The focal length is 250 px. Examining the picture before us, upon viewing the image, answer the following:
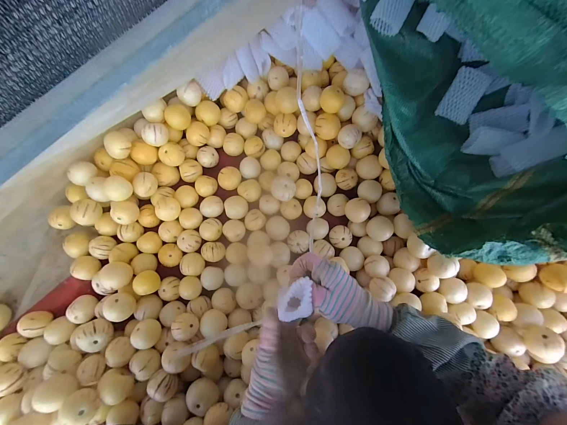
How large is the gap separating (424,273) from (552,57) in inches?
14.93

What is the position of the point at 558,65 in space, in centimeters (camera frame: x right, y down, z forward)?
(22.1, -11.9, 19.7)

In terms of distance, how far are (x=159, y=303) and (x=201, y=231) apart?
0.163 metres

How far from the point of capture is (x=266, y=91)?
1.772 feet

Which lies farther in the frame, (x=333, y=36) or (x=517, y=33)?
(x=333, y=36)

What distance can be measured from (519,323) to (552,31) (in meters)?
0.533

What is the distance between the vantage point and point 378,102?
469 millimetres

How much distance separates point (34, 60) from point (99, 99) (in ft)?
0.217

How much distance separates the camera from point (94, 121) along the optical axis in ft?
1.085

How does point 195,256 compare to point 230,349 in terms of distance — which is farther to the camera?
point 195,256

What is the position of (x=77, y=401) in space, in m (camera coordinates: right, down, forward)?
(-0.326, 0.298, 0.388)

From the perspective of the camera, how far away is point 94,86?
0.978 feet

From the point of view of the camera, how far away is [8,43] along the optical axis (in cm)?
23.0

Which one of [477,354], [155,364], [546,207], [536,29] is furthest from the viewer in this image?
[155,364]

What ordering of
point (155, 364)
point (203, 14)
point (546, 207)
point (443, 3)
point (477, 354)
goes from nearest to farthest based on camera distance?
point (443, 3), point (477, 354), point (203, 14), point (546, 207), point (155, 364)

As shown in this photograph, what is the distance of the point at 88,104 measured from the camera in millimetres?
305

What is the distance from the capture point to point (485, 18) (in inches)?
8.39

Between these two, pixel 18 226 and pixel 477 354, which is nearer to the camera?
pixel 477 354

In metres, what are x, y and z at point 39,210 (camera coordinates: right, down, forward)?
(-0.536, -0.004, 0.540)

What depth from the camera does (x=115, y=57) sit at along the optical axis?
294 millimetres

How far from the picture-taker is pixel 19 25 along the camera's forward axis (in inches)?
8.93

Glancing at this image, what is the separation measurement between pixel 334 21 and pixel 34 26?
447 mm

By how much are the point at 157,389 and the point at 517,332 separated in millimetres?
680
